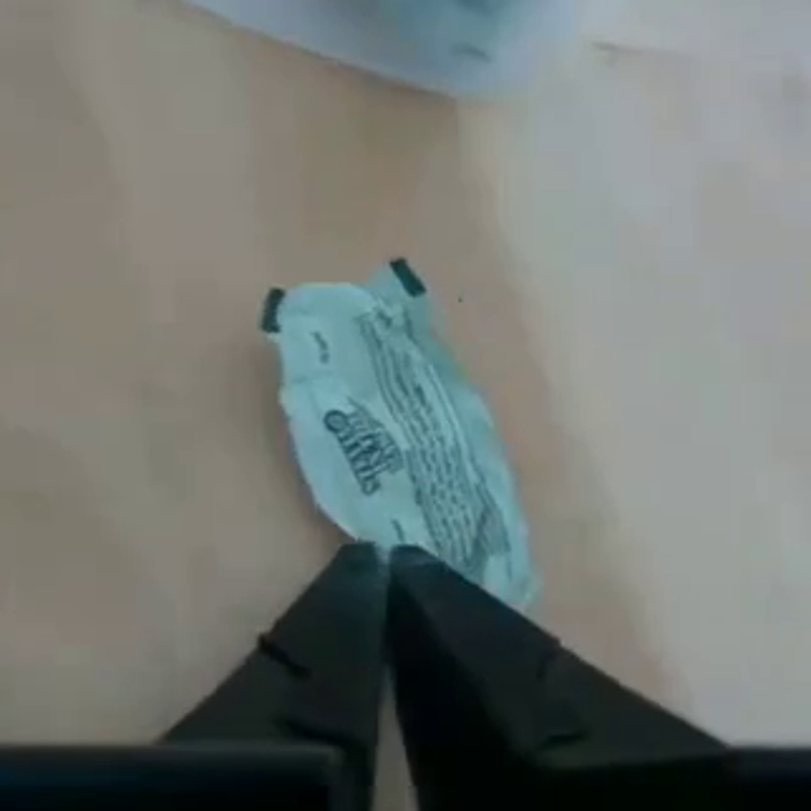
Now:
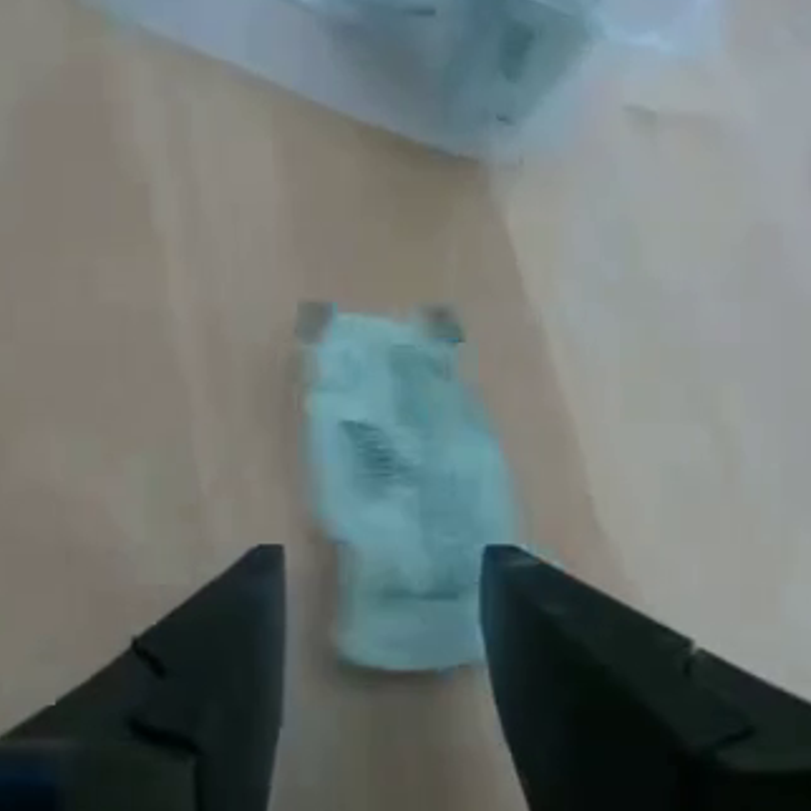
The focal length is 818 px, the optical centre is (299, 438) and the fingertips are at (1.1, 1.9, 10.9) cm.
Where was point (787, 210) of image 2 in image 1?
[756, 147]
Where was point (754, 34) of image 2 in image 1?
out of view
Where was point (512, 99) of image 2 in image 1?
[483, 33]
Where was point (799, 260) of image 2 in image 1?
[769, 198]
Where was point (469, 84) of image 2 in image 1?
[439, 17]
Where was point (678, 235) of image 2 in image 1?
[650, 174]
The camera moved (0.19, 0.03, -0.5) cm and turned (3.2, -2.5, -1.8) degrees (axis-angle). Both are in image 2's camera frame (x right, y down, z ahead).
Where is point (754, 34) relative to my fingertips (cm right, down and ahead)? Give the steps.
Match in image 1: out of view, so can't triangulate
Depth ≈ 24.4 cm
Right of the camera ≈ 13.7 cm
Down from the camera ≈ -12.2 cm
Offset = (right, down, depth) - fingertips = (13.7, -12.2, 24.4) - (1.1, 1.9, 10.9) = (12.6, -14.1, 13.5) cm
Is that point where the fingertips would close? no
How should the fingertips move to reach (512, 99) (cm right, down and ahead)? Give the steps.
Match in image 1: (483, 33)
Lens distortion: small, but the shift is too small to rely on once the turn is undone
Depth ≈ 16.7 cm
Right of the camera = (x - centre x) × depth / focal length = (512 - 299) × 16.7 / 818 = 4.3 cm
Down from the camera = (y - centre y) × depth / focal length = (99 - 438) × 16.7 / 818 = -6.9 cm
Offset = (right, down, depth) - fingertips = (4.3, -6.9, 16.7) - (1.1, 1.9, 10.9) = (3.2, -8.8, 5.8) cm
Is that point where the fingertips would close? no
